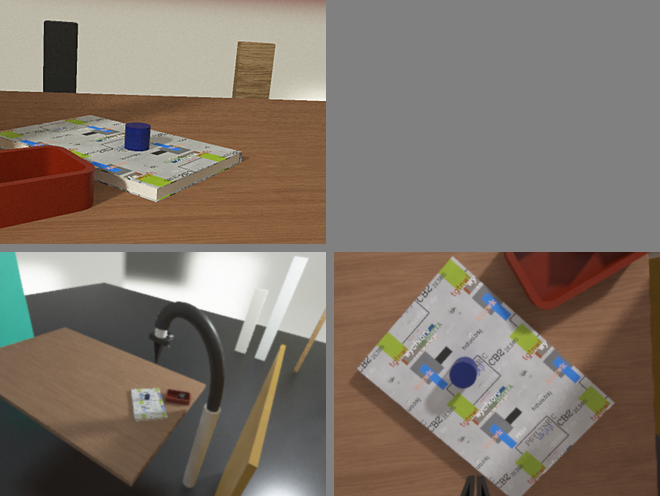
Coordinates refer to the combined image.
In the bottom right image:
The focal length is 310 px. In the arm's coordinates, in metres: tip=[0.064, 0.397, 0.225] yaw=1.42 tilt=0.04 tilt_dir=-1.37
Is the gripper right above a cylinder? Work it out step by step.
Cylinder: pixel (463, 373)
Where the gripper would land: (485, 356)
Offset right in the picture ≈ -0.022 m
Offset up in the picture ≈ -0.013 m
Picture right, in the arm's axes = (cos(yaw), sin(yaw)) = (cos(1.42), sin(1.42)) = (0.150, 0.989)
Picture up, in the arm's axes = (-sin(yaw), cos(yaw)) = (-0.989, 0.150)
Move = offset right × picture right + offset up × picture up = -0.022 × (0.150, 0.989) + (-0.013) × (-0.989, 0.150) = (0.010, -0.024) m
New position = tip + move = (0.064, 0.397) + (0.010, -0.024) = (0.074, 0.373) m
Length of the move = √(0.010² + (-0.024)²) = 0.026 m
Lined up (within 0.02 m)? 0.026 ≥ 0.02, so no
